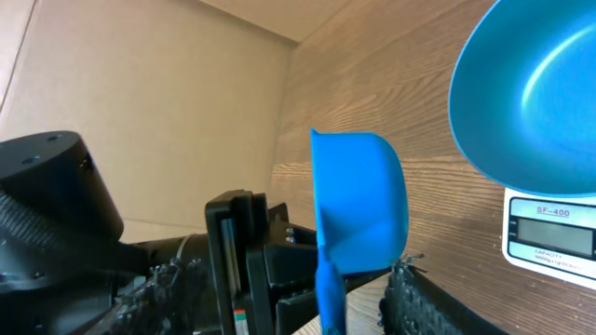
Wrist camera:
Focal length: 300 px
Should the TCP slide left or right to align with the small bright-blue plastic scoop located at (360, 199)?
right
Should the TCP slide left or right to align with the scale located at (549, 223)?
right
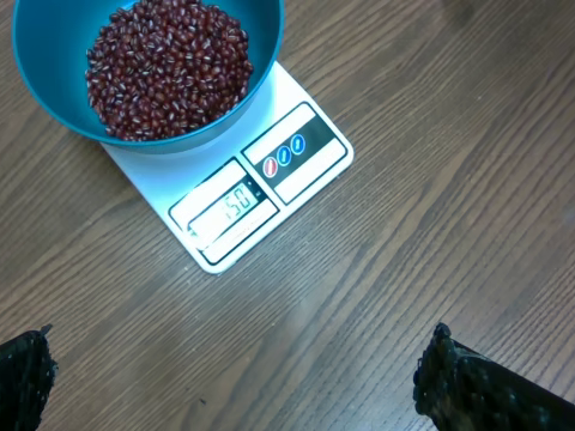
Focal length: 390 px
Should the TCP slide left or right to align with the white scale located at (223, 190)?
left
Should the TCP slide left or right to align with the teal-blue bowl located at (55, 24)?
left
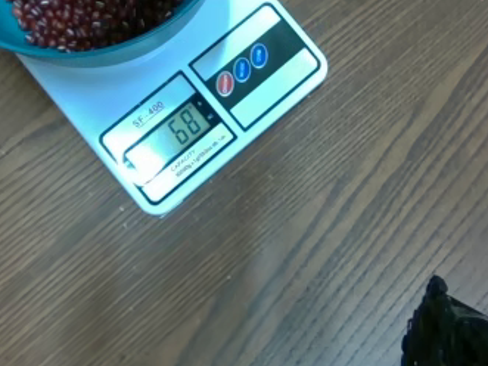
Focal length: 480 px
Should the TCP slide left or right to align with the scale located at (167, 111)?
left
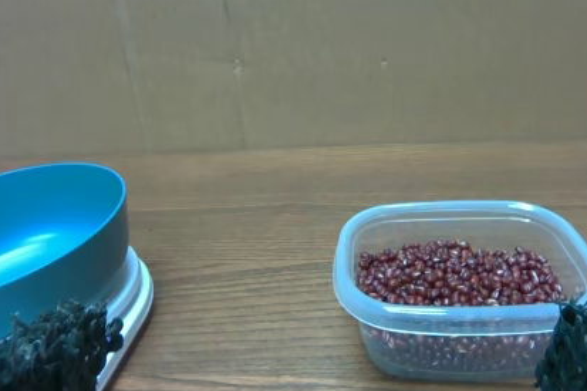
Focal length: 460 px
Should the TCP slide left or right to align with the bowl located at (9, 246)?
left
